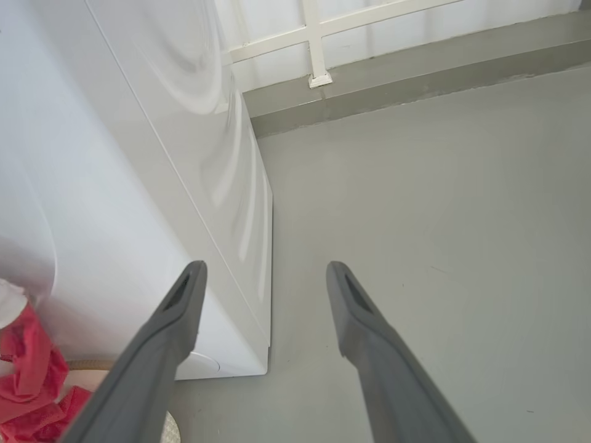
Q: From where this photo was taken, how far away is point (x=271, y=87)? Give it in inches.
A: The depth is 46.1in.
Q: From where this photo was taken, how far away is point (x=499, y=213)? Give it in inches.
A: The depth is 24.1in.
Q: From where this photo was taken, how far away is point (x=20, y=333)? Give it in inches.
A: The depth is 10.4in.
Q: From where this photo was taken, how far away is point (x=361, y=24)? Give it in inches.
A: The depth is 39.6in.
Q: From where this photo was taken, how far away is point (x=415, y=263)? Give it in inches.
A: The depth is 22.1in.
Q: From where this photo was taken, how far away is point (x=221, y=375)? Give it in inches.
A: The depth is 16.5in.
